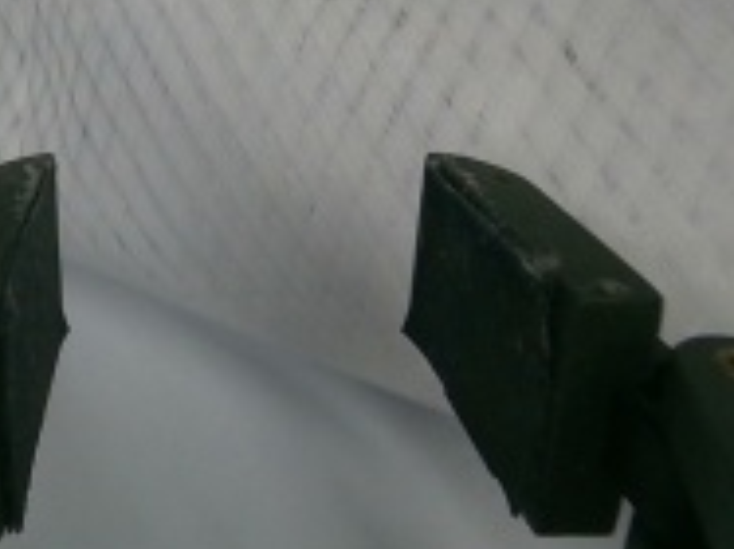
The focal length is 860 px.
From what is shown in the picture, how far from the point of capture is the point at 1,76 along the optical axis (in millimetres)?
163

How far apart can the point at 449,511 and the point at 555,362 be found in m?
0.09

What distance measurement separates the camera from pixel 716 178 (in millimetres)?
164

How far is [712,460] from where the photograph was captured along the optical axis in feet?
0.23

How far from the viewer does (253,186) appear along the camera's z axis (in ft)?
0.51

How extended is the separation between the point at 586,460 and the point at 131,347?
0.350 feet

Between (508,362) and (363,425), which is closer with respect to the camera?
(508,362)

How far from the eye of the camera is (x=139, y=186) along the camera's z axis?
0.515ft

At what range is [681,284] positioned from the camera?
0.15 meters

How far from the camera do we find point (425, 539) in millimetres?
158

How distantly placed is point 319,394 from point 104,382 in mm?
42

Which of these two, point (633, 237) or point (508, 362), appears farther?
point (633, 237)

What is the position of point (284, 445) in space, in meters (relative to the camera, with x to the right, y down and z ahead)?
(-0.016, 0.032, 0.162)

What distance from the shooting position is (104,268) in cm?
16.7

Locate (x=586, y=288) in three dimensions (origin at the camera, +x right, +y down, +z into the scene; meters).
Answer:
(0.018, 0.001, 0.078)

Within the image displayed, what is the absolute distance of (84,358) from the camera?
0.544 feet

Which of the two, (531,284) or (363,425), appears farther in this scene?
(363,425)

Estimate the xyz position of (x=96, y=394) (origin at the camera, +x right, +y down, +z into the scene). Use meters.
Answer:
(-0.053, 0.024, 0.164)

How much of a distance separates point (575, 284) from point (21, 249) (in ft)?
0.16

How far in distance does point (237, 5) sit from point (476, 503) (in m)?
0.10

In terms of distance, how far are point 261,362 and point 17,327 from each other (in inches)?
3.70
